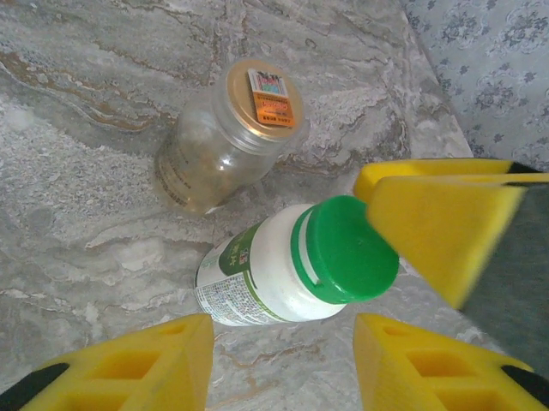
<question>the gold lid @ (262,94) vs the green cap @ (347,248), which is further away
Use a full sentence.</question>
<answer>For the gold lid @ (262,94) versus the green cap @ (347,248), the deeper object is the gold lid.</answer>
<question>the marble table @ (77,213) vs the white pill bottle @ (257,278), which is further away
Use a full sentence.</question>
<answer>For the marble table @ (77,213) versus the white pill bottle @ (257,278), the deeper object is the marble table.</answer>
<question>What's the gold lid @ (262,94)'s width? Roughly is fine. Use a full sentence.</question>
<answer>From the image, the width of the gold lid @ (262,94) is estimated at 4 cm.</answer>
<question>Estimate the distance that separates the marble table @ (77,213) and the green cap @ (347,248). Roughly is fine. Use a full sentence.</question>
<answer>Between the marble table @ (77,213) and the green cap @ (347,248), the distance is 14 cm.</answer>
